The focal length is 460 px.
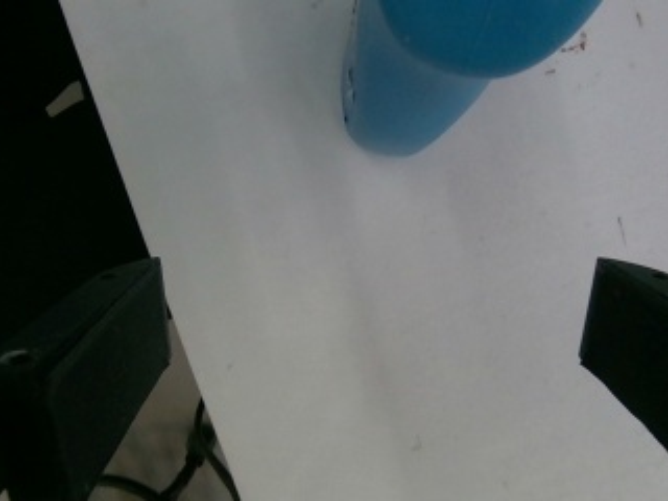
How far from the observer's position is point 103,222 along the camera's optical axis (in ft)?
1.167

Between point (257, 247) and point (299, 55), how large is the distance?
0.099m

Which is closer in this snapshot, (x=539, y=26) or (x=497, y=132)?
(x=539, y=26)

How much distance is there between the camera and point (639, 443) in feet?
0.794

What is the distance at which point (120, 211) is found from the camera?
14.20 inches

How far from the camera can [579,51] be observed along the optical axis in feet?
0.746

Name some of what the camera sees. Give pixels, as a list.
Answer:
- bottle [433, 72]

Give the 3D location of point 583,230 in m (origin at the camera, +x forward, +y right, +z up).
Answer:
(0.234, 0.129, 0.010)

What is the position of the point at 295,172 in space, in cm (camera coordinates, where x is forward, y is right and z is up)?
(23.2, -2.0, 4.0)

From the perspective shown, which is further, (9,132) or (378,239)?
(9,132)

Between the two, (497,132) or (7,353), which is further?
(497,132)

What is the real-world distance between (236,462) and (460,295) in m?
0.149

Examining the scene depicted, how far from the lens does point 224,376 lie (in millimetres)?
240

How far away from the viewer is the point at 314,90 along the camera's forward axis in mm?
229

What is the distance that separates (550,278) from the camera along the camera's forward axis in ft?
0.774

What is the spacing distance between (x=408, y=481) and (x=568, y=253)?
0.486 feet

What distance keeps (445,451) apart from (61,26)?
1.691 ft

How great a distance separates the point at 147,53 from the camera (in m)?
0.227
